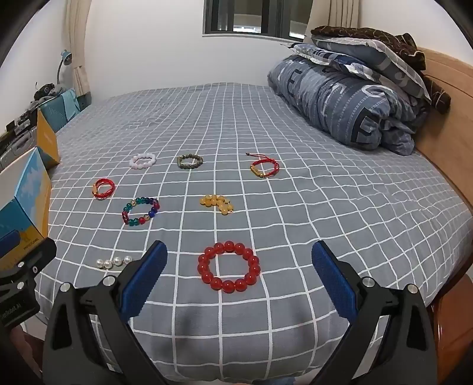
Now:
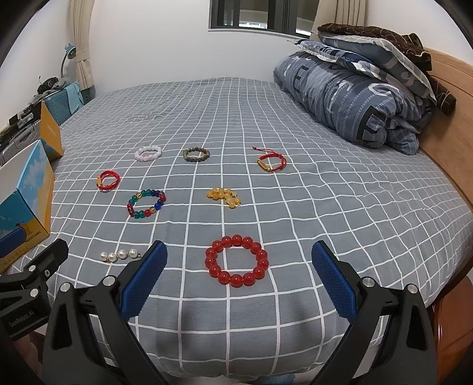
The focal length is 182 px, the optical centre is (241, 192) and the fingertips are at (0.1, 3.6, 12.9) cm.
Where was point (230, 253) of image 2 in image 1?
[222, 259]
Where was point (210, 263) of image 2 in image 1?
[203, 269]
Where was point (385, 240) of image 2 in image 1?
[379, 243]
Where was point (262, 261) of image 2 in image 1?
[253, 266]
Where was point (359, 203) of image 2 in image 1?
[352, 206]
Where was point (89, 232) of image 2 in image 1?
[85, 239]
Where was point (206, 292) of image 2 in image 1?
[198, 298]
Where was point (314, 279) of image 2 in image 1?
[307, 284]
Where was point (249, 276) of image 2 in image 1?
[241, 282]
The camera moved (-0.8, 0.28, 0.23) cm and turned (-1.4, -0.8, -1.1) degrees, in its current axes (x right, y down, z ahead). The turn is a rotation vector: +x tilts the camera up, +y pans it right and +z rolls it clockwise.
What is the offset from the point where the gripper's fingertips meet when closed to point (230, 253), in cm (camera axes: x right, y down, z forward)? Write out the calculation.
Same point in image 1: (222, 259)
Lens distortion: small
With the camera's turn undone = (222, 259) rotated by (1.4, 0.8, 1.1) degrees = (223, 254)
Parallax in x = 223 - 230 = -7 px, too small to triangulate
Depth ≈ 21.3 cm
Right of the camera ≈ -1.4 cm
Down from the camera ≈ 7.4 cm
Offset = (right, down, depth) - fingertips = (-1.4, 7.4, 21.3) - (0.1, 3.6, 12.9) = (-1.5, 3.8, 8.4) cm
Is that point where the fingertips would close? no
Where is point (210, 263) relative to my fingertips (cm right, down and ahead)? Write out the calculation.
Same point in image 1: (203, 269)
Lens distortion: small
With the camera's turn undone = (203, 269) rotated by (1.4, 0.8, 1.1) degrees = (205, 263)
Parallax in x = 205 - 210 = -5 px, too small to triangulate
Depth ≈ 19.4 cm
Right of the camera ≈ -3.5 cm
Down from the camera ≈ 8.0 cm
Offset = (right, down, depth) - fingertips = (-3.5, 8.0, 19.4) - (0.1, 3.6, 12.9) = (-3.6, 4.4, 6.5) cm
Is that point where the fingertips would close? no
